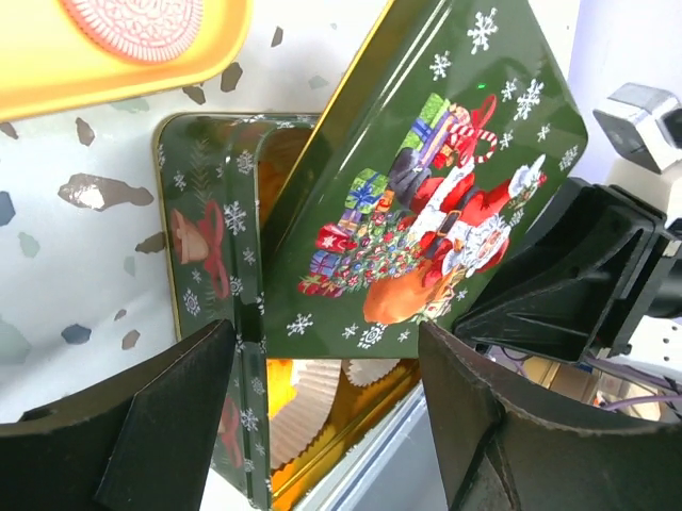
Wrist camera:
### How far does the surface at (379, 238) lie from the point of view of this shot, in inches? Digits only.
7

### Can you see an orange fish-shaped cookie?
nope

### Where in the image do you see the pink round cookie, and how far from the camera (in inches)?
(133, 23), 5 inches

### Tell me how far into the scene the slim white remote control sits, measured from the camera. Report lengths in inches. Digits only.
no slim white remote control visible

